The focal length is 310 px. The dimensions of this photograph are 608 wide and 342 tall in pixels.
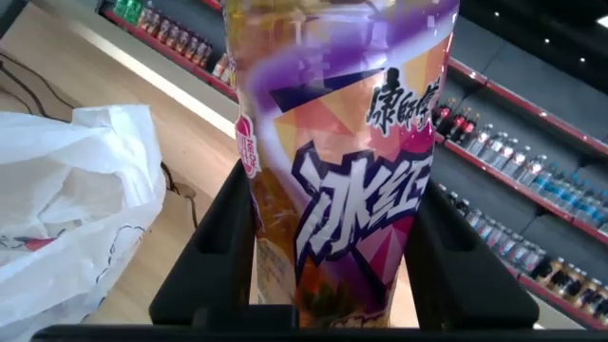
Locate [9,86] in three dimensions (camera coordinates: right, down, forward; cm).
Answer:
(-51.2, -15.1, 53.5)

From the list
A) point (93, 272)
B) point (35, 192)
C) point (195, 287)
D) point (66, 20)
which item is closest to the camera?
point (195, 287)

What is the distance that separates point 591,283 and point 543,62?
49.32 inches

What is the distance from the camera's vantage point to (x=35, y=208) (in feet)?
1.092

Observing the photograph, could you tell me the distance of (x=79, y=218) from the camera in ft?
1.159

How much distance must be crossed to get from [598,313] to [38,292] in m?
2.451

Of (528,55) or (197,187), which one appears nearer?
(197,187)

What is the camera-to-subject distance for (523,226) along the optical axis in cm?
197.3

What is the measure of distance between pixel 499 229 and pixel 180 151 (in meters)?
1.851

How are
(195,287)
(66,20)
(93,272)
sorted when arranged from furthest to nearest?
(66,20) > (93,272) > (195,287)

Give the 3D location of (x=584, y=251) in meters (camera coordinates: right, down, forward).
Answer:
(1.769, 0.492, 1.921)

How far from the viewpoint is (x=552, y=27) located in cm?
167.4

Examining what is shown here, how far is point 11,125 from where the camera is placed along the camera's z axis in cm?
31.3

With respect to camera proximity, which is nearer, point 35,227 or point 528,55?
point 35,227

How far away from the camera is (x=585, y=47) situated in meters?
1.651

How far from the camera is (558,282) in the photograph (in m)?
1.721

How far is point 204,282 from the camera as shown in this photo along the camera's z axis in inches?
2.77

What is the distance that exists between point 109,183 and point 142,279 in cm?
12.2

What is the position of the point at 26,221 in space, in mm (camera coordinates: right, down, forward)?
(-288, 51, 318)

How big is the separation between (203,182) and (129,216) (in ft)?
0.935

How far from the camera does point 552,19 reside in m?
1.664

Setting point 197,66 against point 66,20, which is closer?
point 66,20

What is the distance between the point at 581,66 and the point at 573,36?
0.554ft
